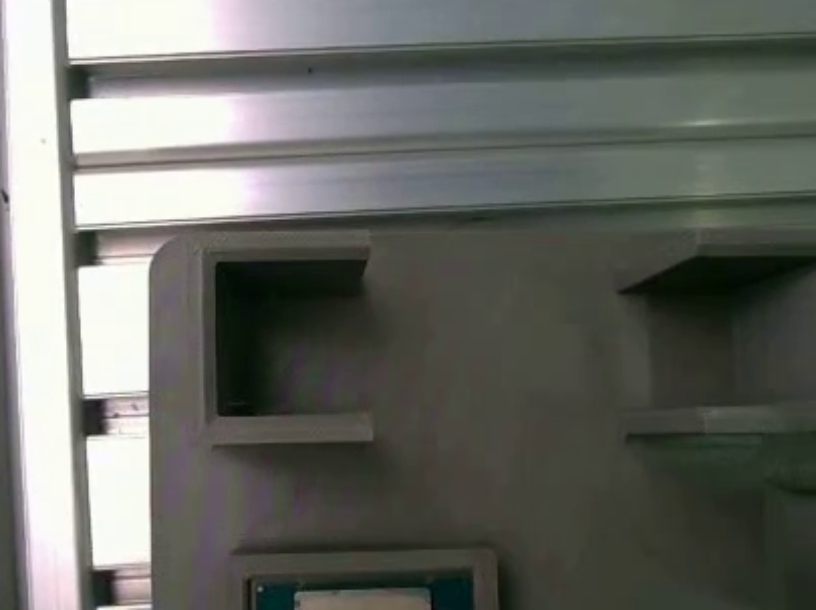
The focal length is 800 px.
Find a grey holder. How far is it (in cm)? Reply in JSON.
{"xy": [750, 333], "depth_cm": 17.7}
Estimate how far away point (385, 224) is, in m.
0.192
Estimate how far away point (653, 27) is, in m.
0.194
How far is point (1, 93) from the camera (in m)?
0.189
